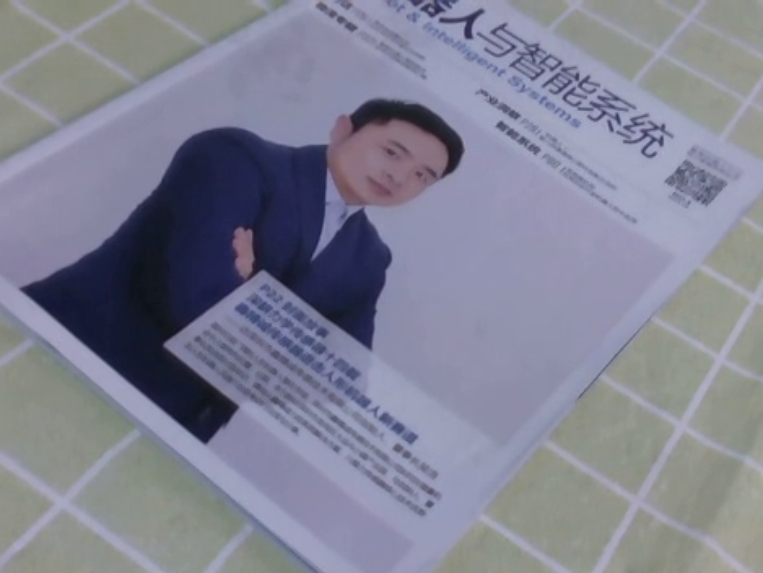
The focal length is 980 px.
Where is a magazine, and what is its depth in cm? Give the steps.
Location: (352, 251)
Endpoints: (173, 69), (577, 398)
Span in the image = sqrt((577 - 173)**2 + (398 - 69)**2) = 521 px
Physical span ~ 21.2 cm
Distance from the camera = focal length * physical span / span in the image = 980 * 21.2 / 521 = 39.9 cm
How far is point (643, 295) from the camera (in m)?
0.39
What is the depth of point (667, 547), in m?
0.33
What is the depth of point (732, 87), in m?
0.48
